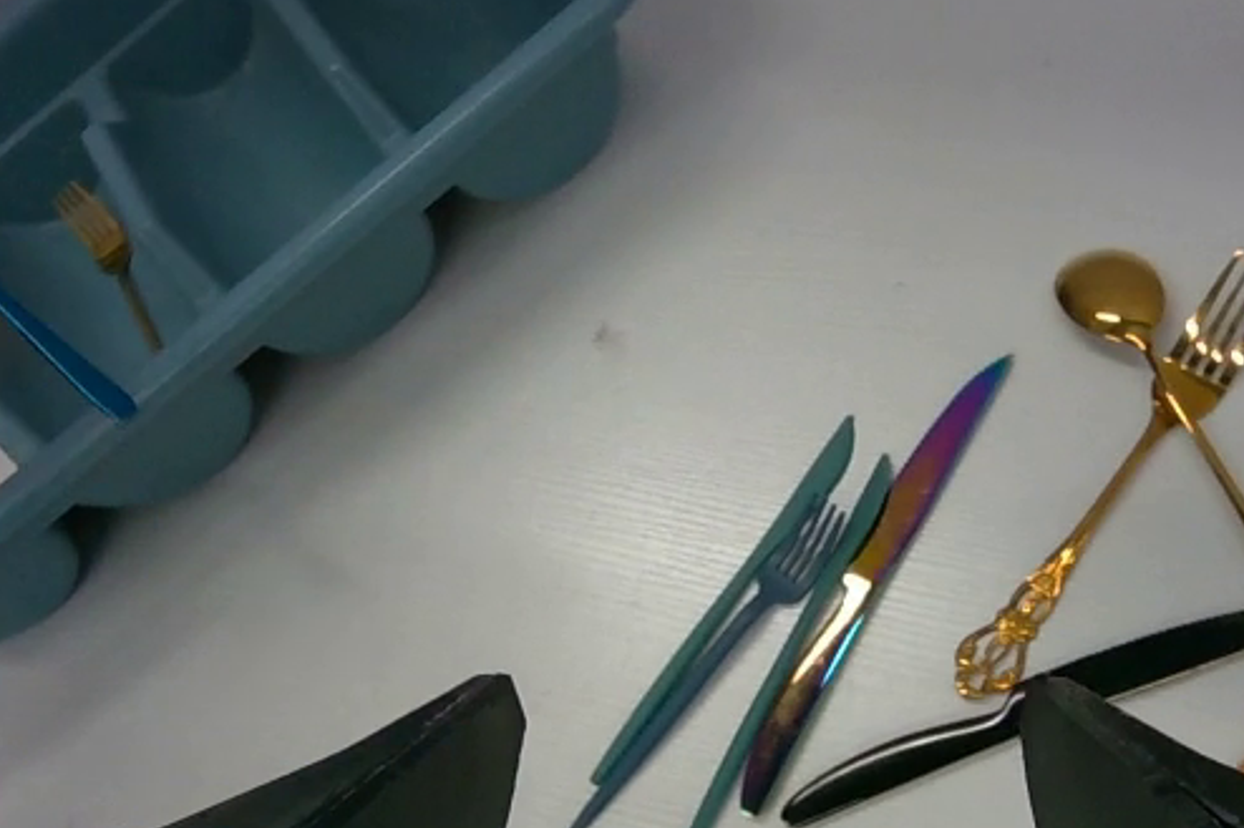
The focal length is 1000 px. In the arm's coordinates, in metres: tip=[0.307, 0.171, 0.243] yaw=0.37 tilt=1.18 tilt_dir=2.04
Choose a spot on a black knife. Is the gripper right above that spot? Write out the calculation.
Black knife: pixel (1157, 658)
Going straight down, the gripper lands at: (937, 807)
Offset right in the picture ≈ 0.084 m
Offset up in the picture ≈ 0.051 m
Picture right, in the arm's axes = (cos(yaw), sin(yaw)) = (cos(0.37), sin(0.37)) = (0.932, 0.362)
Picture up, in the arm's axes = (-sin(yaw), cos(yaw)) = (-0.362, 0.932)
Move = offset right × picture right + offset up × picture up = 0.084 × (0.932, 0.362) + 0.051 × (-0.362, 0.932) = (0.060, 0.078) m
Goal = tip + move = (0.307, 0.171) + (0.060, 0.078) = (0.367, 0.249) m
Distance to move = √(0.060² + 0.078²) = 0.098 m
Lined up (within 0.02 m)? 0.098 ≥ 0.02, so no
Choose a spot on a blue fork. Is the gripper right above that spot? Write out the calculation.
Blue fork: pixel (786, 577)
Going straight down, the gripper lands at: (937, 807)
Offset right in the picture ≈ -0.057 m
Offset up in the picture ≈ 0.095 m
Picture right, in the arm's axes = (cos(yaw), sin(yaw)) = (cos(0.37), sin(0.37)) = (0.932, 0.362)
Picture up, in the arm's axes = (-sin(yaw), cos(yaw)) = (-0.362, 0.932)
Move = offset right × picture right + offset up × picture up = -0.057 × (0.932, 0.362) + 0.095 × (-0.362, 0.932) = (-0.088, 0.068) m
Goal = tip + move = (0.307, 0.171) + (-0.088, 0.068) = (0.219, 0.239) m
Distance to move = √((-0.088)² + 0.068²) = 0.111 m
Lined up (within 0.02 m)? 0.111 ≥ 0.02, so no
